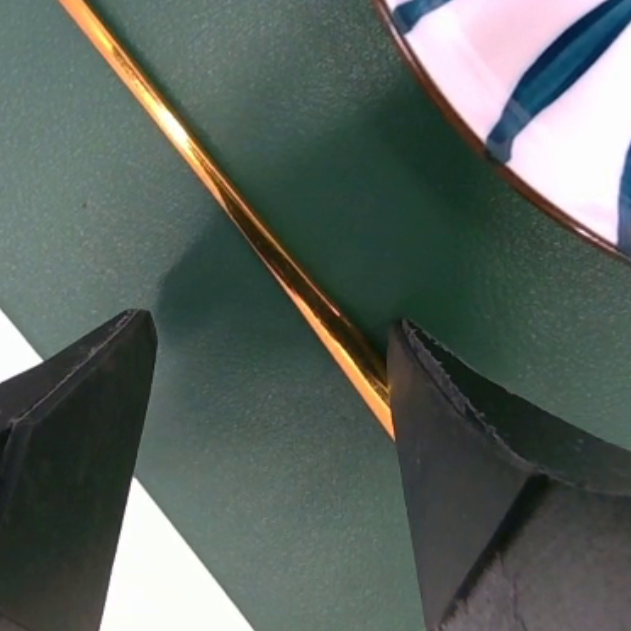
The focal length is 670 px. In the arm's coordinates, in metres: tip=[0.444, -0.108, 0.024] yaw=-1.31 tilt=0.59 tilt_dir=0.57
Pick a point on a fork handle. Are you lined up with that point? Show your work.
Fork handle: at (351, 350)
Where the gripper would land: (273, 322)
Error right in the picture ≈ 0.018 m
Error up in the picture ≈ -0.005 m
Picture right, in the arm's axes = (cos(yaw), sin(yaw)) = (cos(-1.31), sin(-1.31)) = (0.258, -0.966)
Picture up, in the arm's axes = (-sin(yaw), cos(yaw)) = (0.966, 0.258)
Move = error right × picture right + error up × picture up = 0.018 × (0.258, -0.966) + (-0.005) × (0.966, 0.258) = (0.000, -0.019) m
Goal = tip + move = (0.444, -0.108) + (0.000, -0.019) = (0.444, -0.127) m
Distance to move = √(0.000² + (-0.019)²) = 0.019 m
Lined up (within 0.02 m)? 0.019 < 0.02, so yes
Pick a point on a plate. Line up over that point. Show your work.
Plate: at (611, 9)
Where the gripper would land: (273, 322)
Error right in the picture ≈ 0.062 m
Error up in the picture ≈ 0.068 m
Picture right, in the arm's axes = (cos(yaw), sin(yaw)) = (cos(-1.31), sin(-1.31)) = (0.258, -0.966)
Picture up, in the arm's axes = (-sin(yaw), cos(yaw)) = (0.966, 0.258)
Move = error right × picture right + error up × picture up = 0.062 × (0.258, -0.966) + 0.068 × (0.966, 0.258) = (0.082, -0.042) m
Goal = tip + move = (0.444, -0.108) + (0.082, -0.042) = (0.526, -0.150) m
Distance to move = √(0.082² + (-0.042)²) = 0.092 m
Already lined up (within 0.02 m)? 0.092 ≥ 0.02, so no
